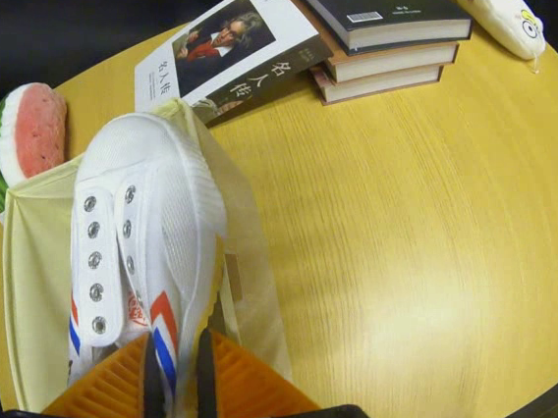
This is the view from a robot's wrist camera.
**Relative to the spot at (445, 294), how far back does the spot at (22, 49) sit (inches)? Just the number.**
6.1

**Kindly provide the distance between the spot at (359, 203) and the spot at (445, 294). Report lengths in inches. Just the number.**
5.7

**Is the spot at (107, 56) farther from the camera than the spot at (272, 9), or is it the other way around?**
spot at (107, 56)

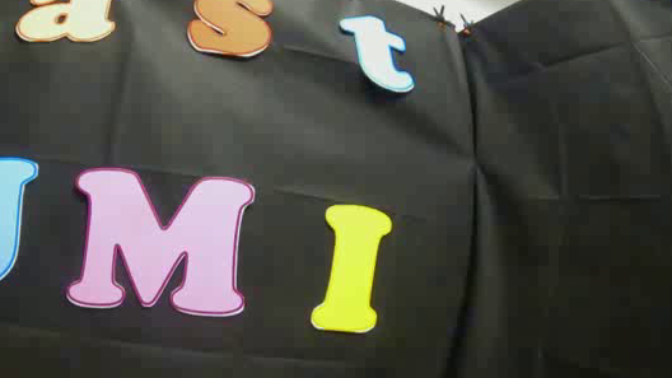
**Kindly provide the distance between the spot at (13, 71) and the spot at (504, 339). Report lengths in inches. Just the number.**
54.9

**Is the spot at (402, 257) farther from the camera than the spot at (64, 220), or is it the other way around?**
spot at (402, 257)

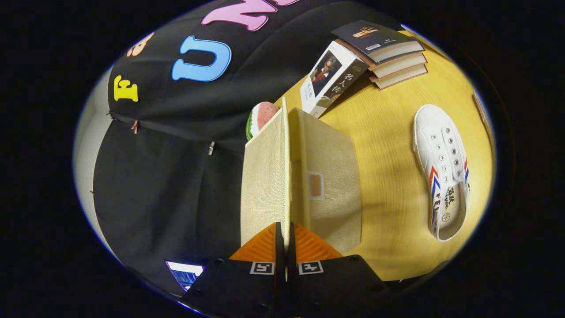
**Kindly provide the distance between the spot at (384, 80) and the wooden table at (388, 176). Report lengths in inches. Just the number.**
9.9

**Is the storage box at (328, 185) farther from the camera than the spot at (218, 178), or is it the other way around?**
spot at (218, 178)

